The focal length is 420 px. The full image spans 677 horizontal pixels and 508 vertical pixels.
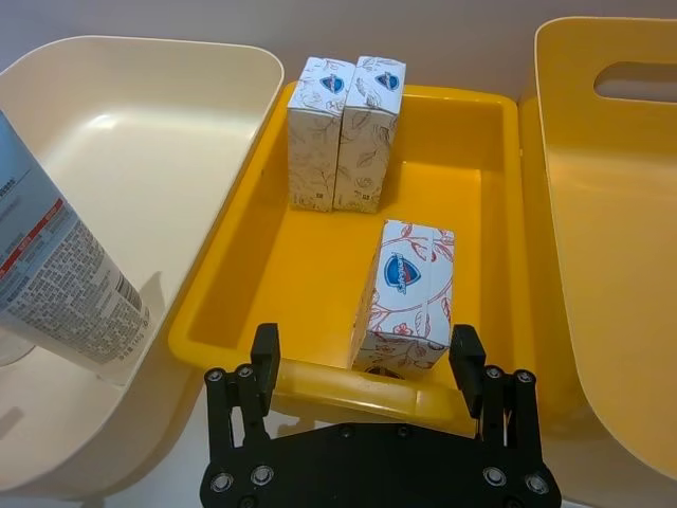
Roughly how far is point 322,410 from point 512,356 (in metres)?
0.12

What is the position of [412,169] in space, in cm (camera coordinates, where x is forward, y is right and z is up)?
(36.7, 6.3, 7.4)

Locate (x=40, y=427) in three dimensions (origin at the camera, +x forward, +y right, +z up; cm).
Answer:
(25.7, -18.7, -10.8)

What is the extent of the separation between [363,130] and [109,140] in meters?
0.28

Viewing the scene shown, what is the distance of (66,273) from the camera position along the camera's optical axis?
0.650 ft

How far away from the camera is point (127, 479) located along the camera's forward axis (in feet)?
0.78

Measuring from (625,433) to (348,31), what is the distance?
1.124ft

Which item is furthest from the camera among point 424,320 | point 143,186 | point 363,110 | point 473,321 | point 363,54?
point 143,186

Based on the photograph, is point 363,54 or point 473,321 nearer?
point 473,321

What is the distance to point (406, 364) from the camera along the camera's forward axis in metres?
0.19

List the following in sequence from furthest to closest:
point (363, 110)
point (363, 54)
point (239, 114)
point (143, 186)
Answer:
point (239, 114), point (143, 186), point (363, 54), point (363, 110)

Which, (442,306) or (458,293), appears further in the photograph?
(458,293)

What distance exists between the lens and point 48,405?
0.26m

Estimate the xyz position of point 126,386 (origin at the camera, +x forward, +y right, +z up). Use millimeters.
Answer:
(188, -97, -60)

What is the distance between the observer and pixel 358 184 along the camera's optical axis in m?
0.31

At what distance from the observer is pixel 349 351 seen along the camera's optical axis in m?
0.27

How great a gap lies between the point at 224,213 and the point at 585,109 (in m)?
0.30

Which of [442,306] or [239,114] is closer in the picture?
[442,306]

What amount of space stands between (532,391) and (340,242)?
0.674 ft

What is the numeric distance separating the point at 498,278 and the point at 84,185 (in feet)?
1.19

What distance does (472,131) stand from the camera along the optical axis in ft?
1.09

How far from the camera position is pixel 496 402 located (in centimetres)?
13.8

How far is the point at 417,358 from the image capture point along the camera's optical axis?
0.18m
